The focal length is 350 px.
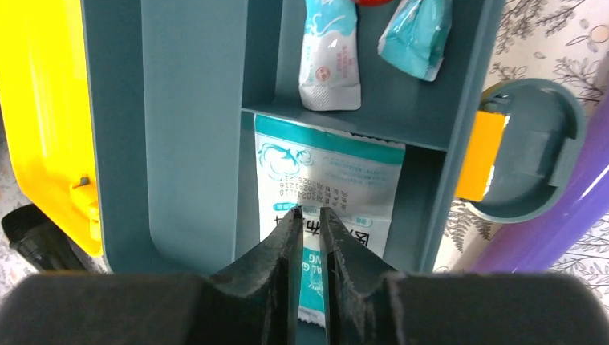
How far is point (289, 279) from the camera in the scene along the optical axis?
0.296ft

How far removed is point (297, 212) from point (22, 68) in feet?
0.861

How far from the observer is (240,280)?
0.242 ft

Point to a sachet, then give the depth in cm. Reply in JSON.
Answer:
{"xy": [330, 176], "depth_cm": 13.5}

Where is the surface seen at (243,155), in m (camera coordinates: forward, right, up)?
(0.143, -0.025, 0.007)

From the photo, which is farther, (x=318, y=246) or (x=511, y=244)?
(x=511, y=244)

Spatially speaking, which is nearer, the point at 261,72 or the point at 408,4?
the point at 408,4

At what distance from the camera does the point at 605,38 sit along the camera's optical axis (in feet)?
0.579

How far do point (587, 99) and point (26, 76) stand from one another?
1.243 feet

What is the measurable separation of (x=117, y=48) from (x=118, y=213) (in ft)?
0.269

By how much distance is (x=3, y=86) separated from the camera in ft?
0.856

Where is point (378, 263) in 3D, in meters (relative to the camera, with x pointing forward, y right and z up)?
(0.086, 0.018, -0.023)

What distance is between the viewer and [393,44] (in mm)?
115

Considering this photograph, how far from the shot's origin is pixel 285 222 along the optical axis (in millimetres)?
122

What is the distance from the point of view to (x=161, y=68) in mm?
166

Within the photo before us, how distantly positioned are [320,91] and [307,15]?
2.7 cm

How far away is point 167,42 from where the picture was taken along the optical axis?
0.529 feet

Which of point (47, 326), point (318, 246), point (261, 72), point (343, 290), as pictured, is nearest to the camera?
point (47, 326)
